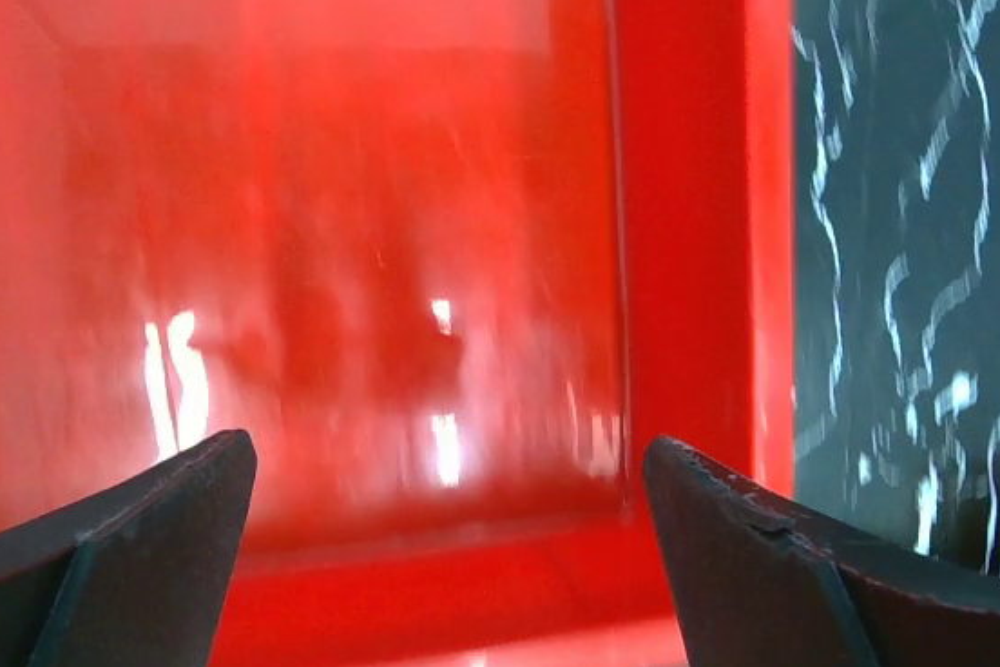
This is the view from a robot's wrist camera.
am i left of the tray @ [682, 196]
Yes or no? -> Yes
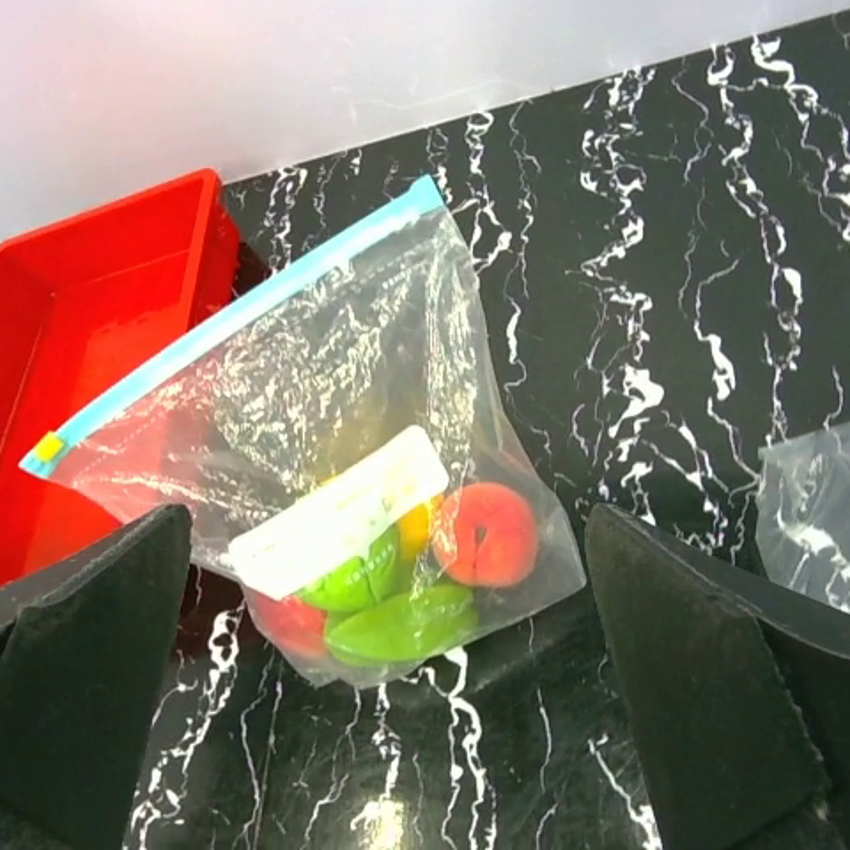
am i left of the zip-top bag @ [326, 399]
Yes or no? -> No
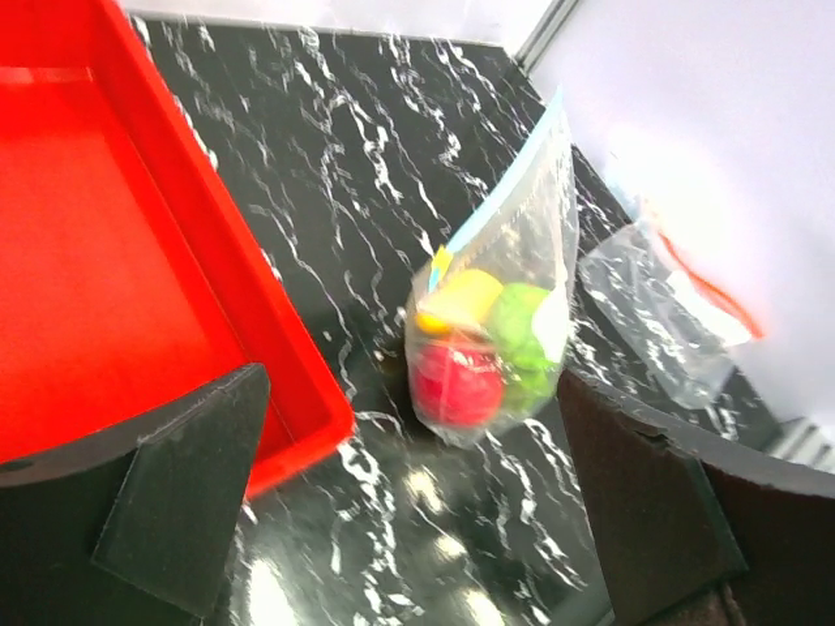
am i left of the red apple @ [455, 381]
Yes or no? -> Yes
